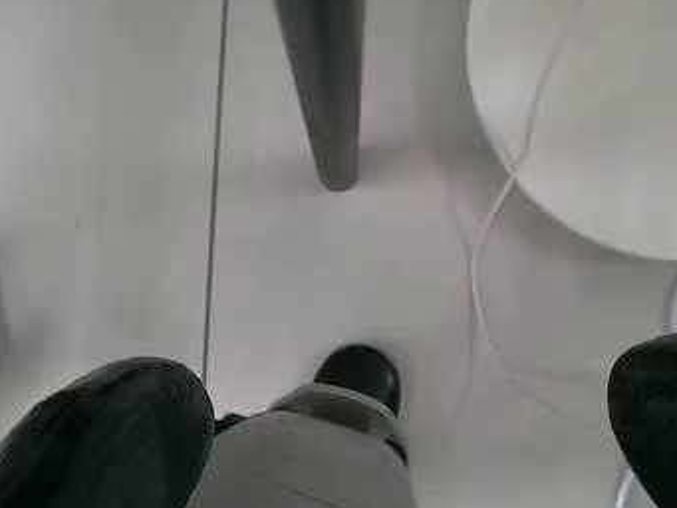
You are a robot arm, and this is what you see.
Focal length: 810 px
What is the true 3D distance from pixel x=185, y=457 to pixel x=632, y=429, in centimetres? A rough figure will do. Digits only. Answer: 5
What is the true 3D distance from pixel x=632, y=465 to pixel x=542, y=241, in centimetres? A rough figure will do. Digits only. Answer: 55
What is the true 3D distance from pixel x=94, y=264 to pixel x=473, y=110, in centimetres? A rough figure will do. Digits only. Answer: 32
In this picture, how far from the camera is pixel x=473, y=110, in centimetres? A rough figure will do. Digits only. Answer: 64
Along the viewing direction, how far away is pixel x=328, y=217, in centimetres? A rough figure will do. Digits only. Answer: 63
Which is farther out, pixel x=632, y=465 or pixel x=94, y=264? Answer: pixel x=94, y=264
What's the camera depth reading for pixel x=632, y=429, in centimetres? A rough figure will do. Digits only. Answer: 10
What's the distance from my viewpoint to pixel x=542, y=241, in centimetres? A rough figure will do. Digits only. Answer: 63
